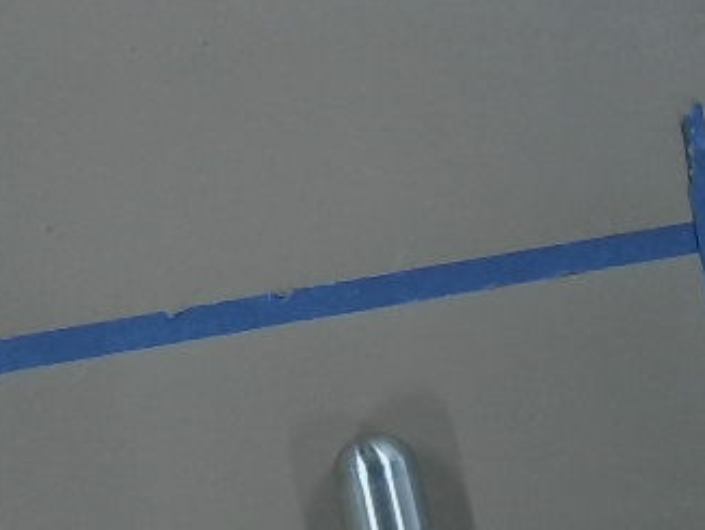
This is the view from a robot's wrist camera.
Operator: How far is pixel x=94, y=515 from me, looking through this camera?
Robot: Pixel x=94, y=515 sits about 29.0 cm away.
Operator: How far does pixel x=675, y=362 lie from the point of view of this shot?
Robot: It's about 30.2 cm away.
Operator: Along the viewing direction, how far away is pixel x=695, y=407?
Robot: 30.0 cm, roughly.
